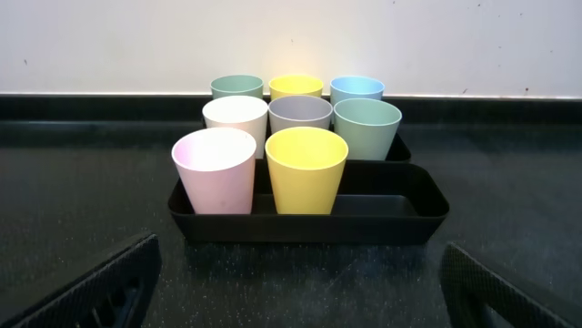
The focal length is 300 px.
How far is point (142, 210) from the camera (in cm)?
32.5
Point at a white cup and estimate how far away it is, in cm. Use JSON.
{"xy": [235, 118], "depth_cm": 33.8}
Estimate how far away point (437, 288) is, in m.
0.246
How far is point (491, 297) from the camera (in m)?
0.065
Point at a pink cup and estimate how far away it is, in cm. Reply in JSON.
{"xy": [215, 170], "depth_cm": 23.7}
